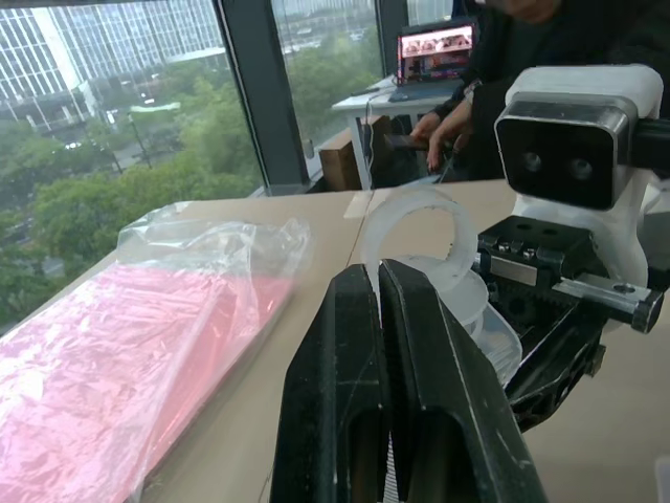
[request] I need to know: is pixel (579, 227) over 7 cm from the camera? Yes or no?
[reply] yes
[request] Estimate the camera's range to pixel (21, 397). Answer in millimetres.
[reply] 338 mm
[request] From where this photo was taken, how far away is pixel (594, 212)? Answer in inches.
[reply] 5.8 in
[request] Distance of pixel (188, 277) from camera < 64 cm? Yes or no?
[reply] yes
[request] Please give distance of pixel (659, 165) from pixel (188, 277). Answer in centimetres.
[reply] 42.4 cm
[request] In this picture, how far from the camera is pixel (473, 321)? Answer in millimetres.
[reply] 130 mm
